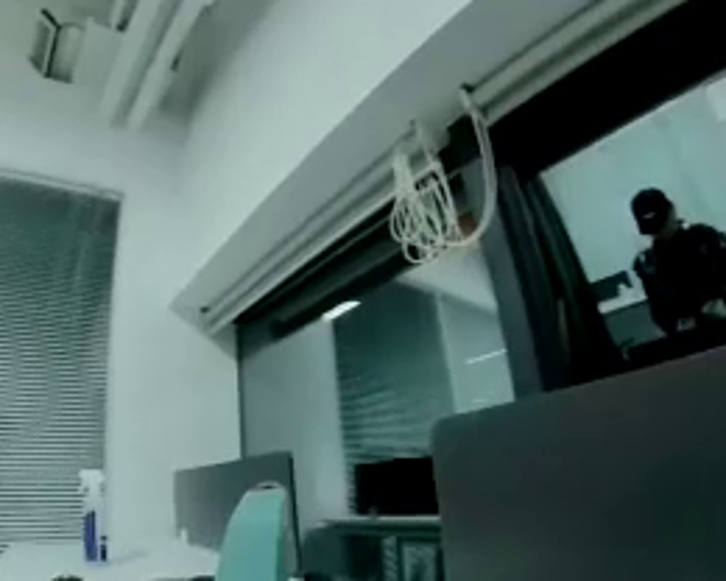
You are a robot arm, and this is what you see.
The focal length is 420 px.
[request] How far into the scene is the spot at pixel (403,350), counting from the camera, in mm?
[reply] 1499 mm
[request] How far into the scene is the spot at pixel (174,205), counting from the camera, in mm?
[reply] 2012 mm
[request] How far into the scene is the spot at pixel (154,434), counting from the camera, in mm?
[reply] 1518 mm
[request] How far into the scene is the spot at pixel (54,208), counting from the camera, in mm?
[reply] 1583 mm
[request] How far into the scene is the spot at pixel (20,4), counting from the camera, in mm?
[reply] 1677 mm
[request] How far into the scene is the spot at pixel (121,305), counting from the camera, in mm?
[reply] 1632 mm
